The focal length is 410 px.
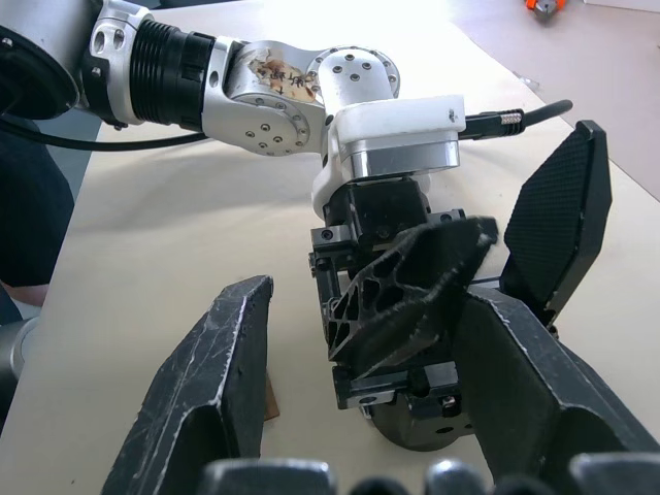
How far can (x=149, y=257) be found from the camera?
0.820 feet

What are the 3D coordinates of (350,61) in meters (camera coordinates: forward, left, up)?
(0.224, -0.011, 0.103)

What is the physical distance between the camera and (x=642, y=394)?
0.178m

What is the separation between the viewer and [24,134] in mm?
225

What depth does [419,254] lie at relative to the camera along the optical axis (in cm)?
8.0

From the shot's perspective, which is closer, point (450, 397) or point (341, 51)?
point (450, 397)

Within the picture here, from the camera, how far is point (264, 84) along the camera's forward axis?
0.221 meters

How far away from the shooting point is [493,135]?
160 mm

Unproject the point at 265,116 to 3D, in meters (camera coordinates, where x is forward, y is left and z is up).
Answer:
(0.226, 0.036, 0.073)

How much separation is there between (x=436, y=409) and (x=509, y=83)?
363 mm

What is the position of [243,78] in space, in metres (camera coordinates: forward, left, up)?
(0.222, 0.048, 0.092)

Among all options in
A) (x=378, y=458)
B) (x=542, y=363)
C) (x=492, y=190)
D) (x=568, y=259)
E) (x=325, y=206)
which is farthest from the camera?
(x=492, y=190)

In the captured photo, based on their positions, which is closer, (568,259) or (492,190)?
(568,259)

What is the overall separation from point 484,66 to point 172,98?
318mm

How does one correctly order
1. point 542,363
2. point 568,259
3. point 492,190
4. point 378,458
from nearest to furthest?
point 542,363
point 568,259
point 378,458
point 492,190

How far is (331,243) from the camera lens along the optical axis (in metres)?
0.177

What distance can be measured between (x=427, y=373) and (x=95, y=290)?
20.6 centimetres

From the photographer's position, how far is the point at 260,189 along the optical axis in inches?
11.39

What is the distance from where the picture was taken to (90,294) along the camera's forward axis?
0.233 m

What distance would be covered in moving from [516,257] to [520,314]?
0.159ft

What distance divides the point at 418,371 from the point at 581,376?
0.054m

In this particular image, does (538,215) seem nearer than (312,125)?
Yes

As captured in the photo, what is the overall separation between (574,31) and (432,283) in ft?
1.702
